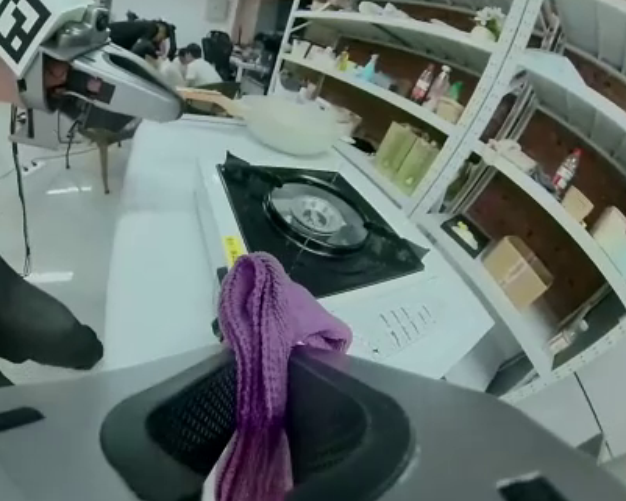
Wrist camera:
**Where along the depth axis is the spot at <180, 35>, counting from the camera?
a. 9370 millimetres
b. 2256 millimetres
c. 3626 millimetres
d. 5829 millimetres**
c. 3626 millimetres

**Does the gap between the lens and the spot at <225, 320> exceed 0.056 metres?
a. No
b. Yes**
b. Yes

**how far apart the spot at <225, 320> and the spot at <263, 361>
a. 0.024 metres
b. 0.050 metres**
a. 0.024 metres

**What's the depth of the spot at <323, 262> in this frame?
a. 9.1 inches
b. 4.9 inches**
a. 9.1 inches

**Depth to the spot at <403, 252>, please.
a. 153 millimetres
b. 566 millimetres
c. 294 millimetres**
c. 294 millimetres

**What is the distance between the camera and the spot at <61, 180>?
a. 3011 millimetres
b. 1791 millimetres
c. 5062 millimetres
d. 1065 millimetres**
d. 1065 millimetres

